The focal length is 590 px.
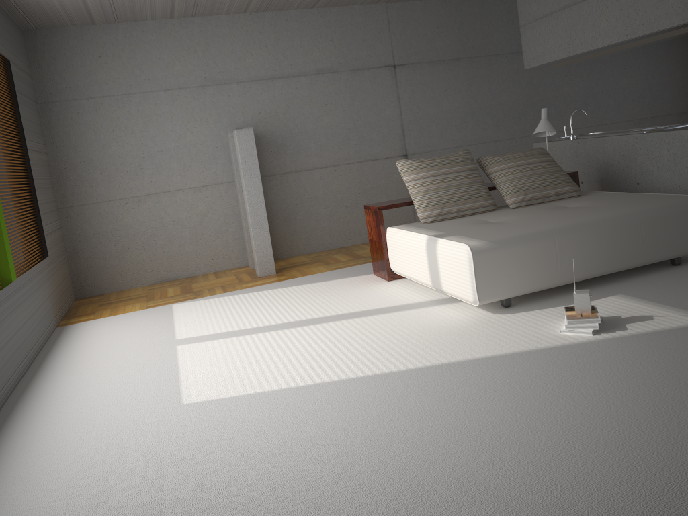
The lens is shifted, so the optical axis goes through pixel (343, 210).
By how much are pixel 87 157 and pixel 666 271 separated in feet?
20.0

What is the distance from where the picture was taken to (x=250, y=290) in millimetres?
6101

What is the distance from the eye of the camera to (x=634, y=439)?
2.34 metres

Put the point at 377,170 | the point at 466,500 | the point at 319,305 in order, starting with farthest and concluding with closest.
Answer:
the point at 377,170
the point at 319,305
the point at 466,500

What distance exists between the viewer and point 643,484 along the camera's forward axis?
205 cm

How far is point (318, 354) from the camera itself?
386cm

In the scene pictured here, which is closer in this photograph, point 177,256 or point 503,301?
point 503,301

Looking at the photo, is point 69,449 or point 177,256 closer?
point 69,449

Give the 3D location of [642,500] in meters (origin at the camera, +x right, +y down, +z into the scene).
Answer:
(0.99, 0.96, 1.97)

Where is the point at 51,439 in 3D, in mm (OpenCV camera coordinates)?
(-1548, 1213, 3142)

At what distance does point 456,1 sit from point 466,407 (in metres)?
6.76

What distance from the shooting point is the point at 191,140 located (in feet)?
24.0

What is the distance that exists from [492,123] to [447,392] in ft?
20.2

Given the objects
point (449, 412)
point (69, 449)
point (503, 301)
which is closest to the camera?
point (449, 412)

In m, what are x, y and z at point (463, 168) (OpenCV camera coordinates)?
(1.13, -0.39, 5.61)

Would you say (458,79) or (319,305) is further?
(458,79)

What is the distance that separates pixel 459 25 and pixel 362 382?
6.32 m

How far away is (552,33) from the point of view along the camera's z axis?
701 centimetres

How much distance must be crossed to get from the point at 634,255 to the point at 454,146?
416cm

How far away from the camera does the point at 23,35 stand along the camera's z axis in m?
6.66

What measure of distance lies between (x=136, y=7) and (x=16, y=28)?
1269mm

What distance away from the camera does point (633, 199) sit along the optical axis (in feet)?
16.6

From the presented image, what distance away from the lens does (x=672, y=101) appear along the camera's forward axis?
31.1ft
